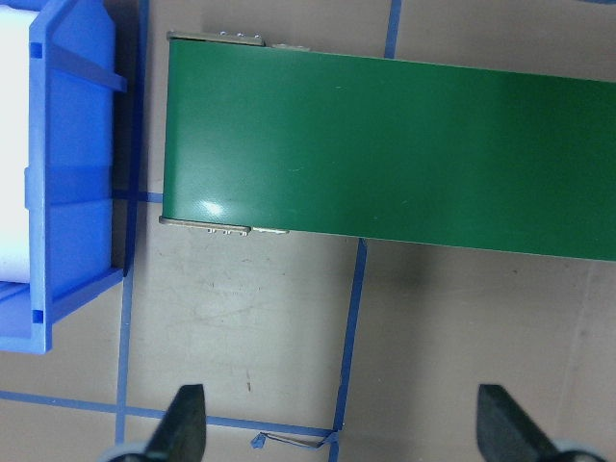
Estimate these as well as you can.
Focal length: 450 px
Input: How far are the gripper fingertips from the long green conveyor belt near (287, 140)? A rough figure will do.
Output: 0.26 metres
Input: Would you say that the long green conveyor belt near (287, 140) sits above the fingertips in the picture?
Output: yes
